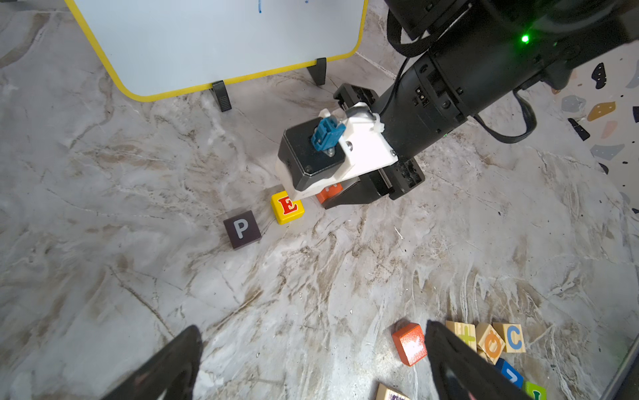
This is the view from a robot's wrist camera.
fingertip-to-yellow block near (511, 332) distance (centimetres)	31.6
